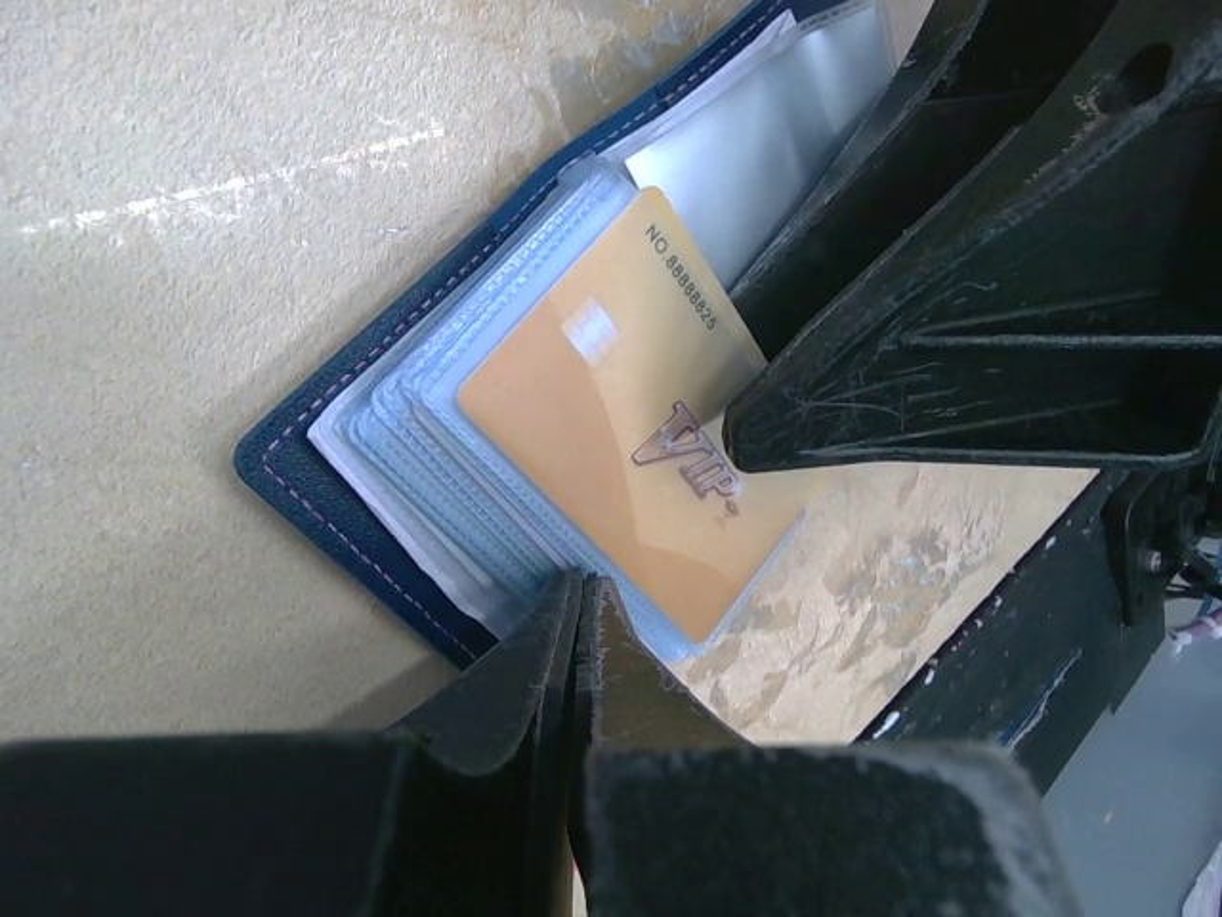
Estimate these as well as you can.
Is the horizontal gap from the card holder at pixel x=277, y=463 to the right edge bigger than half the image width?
yes
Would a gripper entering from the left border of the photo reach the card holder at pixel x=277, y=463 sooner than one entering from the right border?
yes
